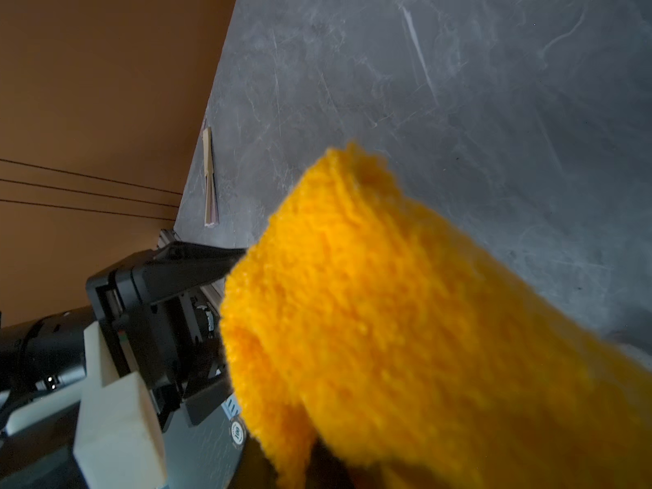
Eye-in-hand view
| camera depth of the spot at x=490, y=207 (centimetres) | 27.7 |
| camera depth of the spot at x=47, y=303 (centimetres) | 57.3 |
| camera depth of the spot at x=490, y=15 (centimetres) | 28.5 |
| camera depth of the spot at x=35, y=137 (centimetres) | 44.1 |
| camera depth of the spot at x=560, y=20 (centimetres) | 25.5 |
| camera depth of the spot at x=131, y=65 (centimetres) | 49.3 |
